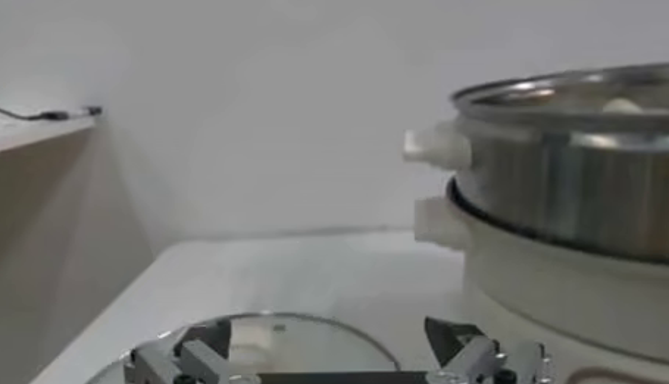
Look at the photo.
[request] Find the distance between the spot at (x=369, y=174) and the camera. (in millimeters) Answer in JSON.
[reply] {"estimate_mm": 701}
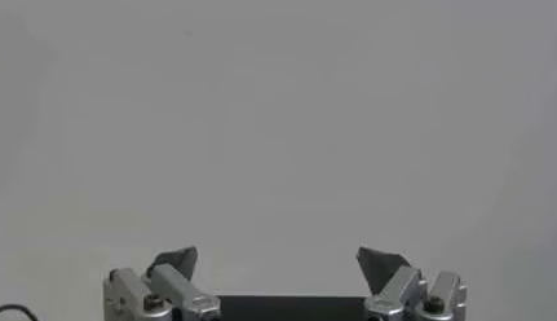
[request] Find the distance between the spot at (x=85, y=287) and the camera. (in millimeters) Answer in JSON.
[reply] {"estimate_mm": 510}
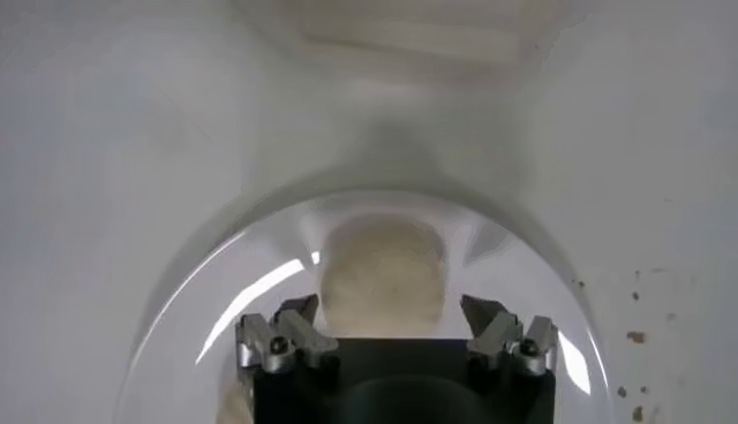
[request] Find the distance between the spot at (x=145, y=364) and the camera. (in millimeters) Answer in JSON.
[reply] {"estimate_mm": 224}
